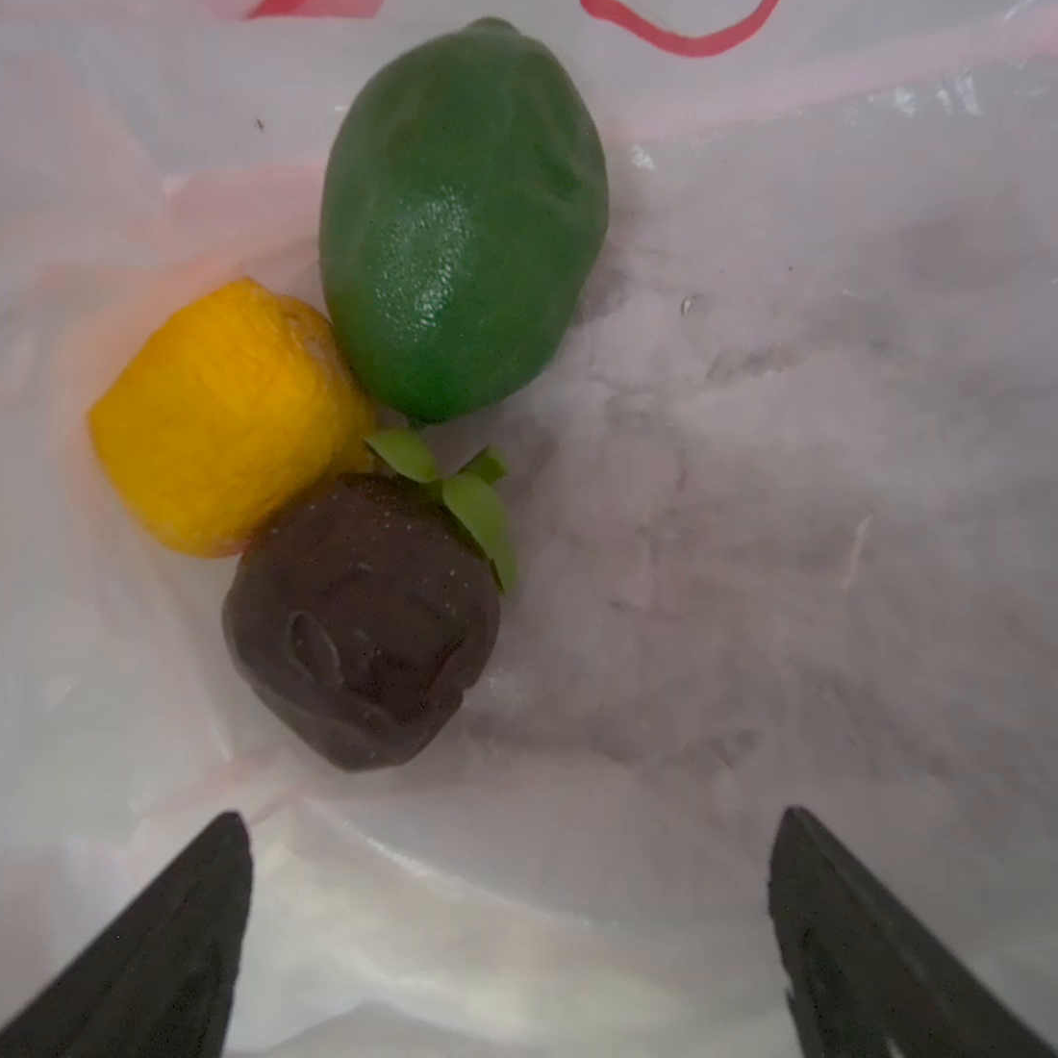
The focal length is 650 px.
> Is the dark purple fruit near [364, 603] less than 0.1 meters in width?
yes
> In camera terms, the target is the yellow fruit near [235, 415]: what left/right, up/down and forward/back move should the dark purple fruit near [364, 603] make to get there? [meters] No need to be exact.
0.03 meters left, 0.04 meters up, 0.01 meters forward
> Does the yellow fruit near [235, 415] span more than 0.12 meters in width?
no
